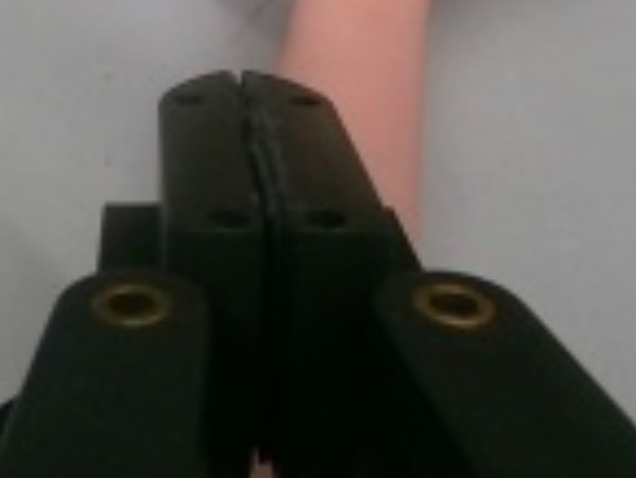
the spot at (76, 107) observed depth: 5.5 inches
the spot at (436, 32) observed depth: 6.4 inches
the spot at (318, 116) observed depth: 3.9 inches
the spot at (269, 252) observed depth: 3.2 inches
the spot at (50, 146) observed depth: 5.4 inches
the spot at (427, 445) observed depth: 2.6 inches
